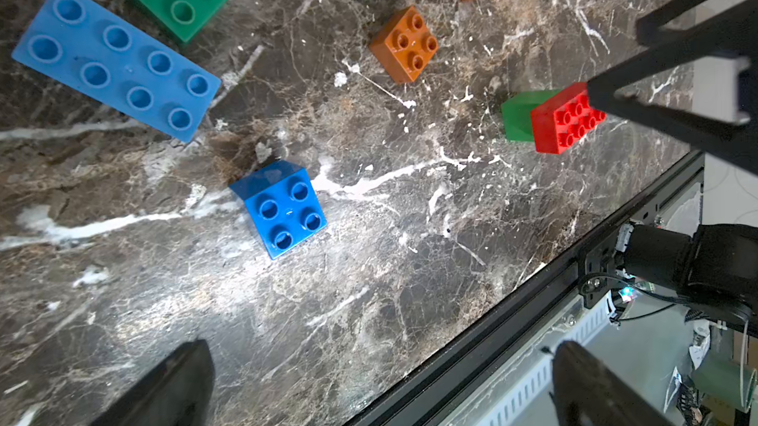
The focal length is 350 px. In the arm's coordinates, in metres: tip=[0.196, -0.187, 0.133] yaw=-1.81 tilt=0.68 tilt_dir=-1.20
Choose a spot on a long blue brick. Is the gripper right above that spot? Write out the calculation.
Long blue brick: at (116, 64)
Spot straight below the gripper: (279, 259)
Offset right in the image ≈ -0.058 m
Offset up in the image ≈ 0.084 m
Image right, in the arm's axes = (cos(yaw), sin(yaw)) = (cos(-1.81), sin(-1.81)) = (-0.237, -0.972)
Image up, in the arm's axes = (-sin(yaw), cos(yaw)) = (0.972, -0.237)
Move = offset right × image right + offset up × image up = -0.058 × (-0.237, -0.972) + 0.084 × (0.972, -0.237) = (0.095, 0.036) m
New position = tip + move = (0.196, -0.187) + (0.095, 0.036) = (0.291, -0.151) m
Distance to move = √(0.095² + 0.036²) = 0.102 m
Lined up (within 0.02 m)? 0.102 ≥ 0.02, so no
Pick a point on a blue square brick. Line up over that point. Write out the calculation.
Blue square brick: at (283, 207)
Spot straight below the gripper: (279, 259)
Offset right in the image ≈ 0.003 m
Offset up in the image ≈ 0.023 m
Image right, in the arm's axes = (cos(yaw), sin(yaw)) = (cos(-1.81), sin(-1.81)) = (-0.237, -0.972)
Image up, in the arm's axes = (-sin(yaw), cos(yaw)) = (0.972, -0.237)
Move = offset right × image right + offset up × image up = 0.003 × (-0.237, -0.972) + 0.023 × (0.972, -0.237) = (0.022, -0.008) m
New position = tip + move = (0.196, -0.187) + (0.022, -0.008) = (0.218, -0.195) m
Distance to move = √(0.022² + (-0.008)²) = 0.023 m
Lined up before moving (within 0.02 m)? 0.023 ≥ 0.02, so no
